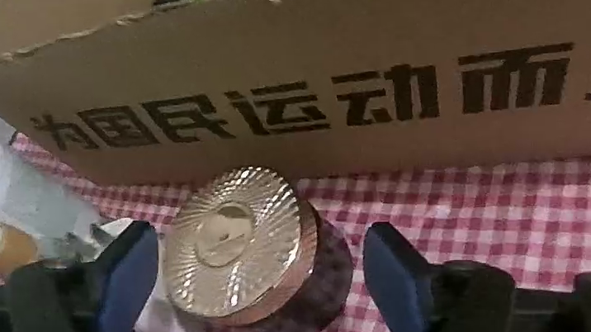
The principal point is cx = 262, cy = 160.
**Question:** Estimate the offset from the camera to the gold ribbed lid in centimetres, expressed along x forward, y left, z up.
**Answer:** (20.3, 0.5, -5.0)

